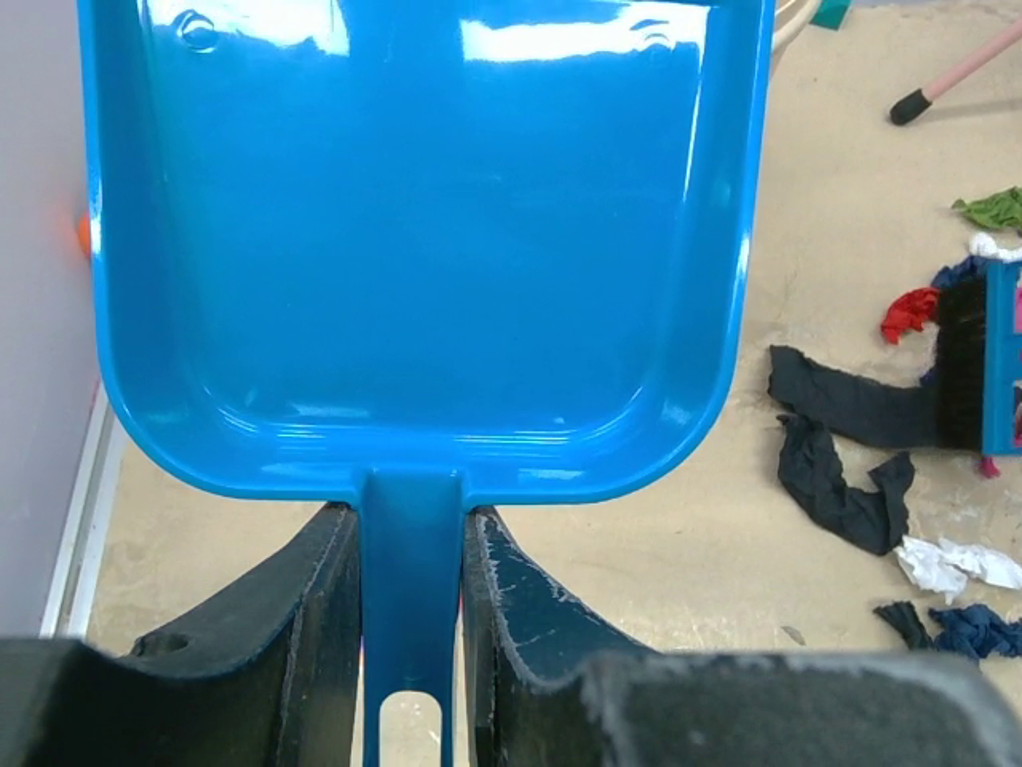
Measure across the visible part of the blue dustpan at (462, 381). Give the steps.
Physical size ≈ 11.4 cm
Edges: (106, 381), (728, 381)
Size in pixels = 728 − 106 = 622 px
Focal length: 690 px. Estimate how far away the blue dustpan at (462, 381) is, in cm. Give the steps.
Distance = focal length × physical size / size in pixels = 690 × 11.4 / 622 = 12.6 cm
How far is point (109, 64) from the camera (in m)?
0.121
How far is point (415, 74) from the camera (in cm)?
13.2
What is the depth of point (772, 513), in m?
0.432
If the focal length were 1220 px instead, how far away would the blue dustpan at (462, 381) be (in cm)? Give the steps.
Distance = focal length × physical size / size in pixels = 1220 × 11.4 / 622 = 22.4 cm
